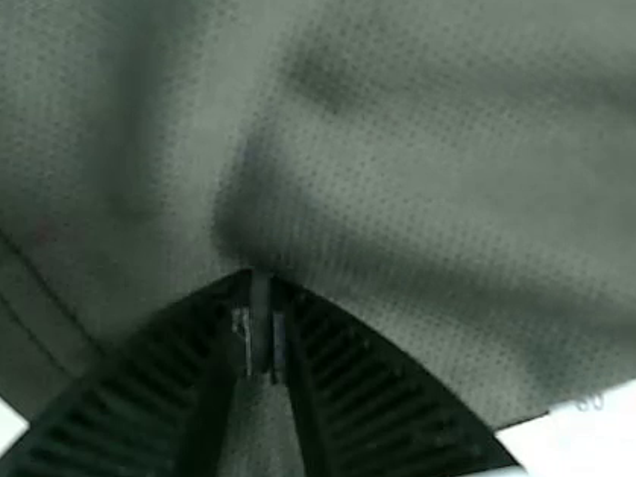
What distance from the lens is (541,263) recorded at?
12.3 centimetres

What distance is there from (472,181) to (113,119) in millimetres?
61

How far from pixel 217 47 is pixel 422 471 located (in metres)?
0.066

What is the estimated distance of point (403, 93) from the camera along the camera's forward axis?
0.368 ft

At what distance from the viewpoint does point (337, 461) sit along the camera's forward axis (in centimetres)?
8.3

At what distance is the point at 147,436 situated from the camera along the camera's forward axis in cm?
8.6

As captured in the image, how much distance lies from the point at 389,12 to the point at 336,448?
0.065 m

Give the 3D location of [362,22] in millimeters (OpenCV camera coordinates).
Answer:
(7, -34, 106)

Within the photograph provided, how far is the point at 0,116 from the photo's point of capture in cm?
10.5

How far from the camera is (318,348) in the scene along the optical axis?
0.102 metres

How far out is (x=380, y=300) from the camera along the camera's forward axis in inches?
5.05

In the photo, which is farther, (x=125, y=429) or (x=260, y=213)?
(x=260, y=213)

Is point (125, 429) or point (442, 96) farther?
point (442, 96)

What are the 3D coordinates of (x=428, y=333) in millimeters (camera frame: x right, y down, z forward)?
(21, 18, 133)

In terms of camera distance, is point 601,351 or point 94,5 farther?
point 601,351

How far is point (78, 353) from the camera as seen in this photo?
0.128 m

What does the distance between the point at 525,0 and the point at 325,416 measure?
0.236 ft

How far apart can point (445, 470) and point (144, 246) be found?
63 mm

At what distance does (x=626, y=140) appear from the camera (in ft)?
0.412

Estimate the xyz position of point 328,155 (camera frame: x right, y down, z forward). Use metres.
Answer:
(0.002, -0.014, 0.112)

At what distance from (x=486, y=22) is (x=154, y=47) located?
0.173ft
